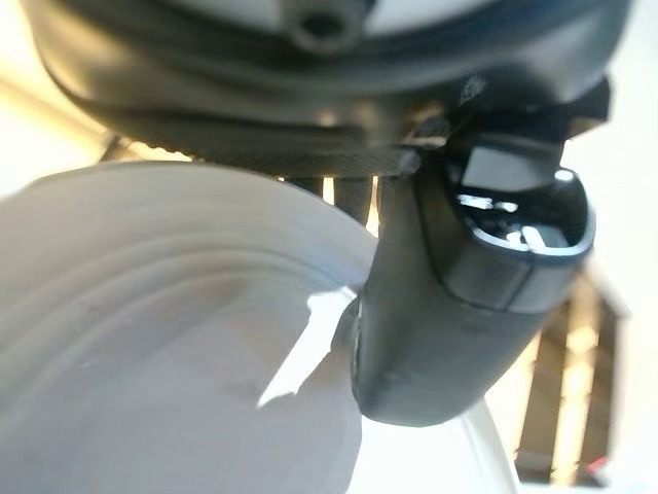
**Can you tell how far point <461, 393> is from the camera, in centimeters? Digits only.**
7.7

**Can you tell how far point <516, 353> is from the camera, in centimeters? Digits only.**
6.8

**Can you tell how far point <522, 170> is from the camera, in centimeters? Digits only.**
6.0

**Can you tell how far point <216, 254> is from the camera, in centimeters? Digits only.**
11.6

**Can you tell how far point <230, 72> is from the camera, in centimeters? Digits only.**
6.0

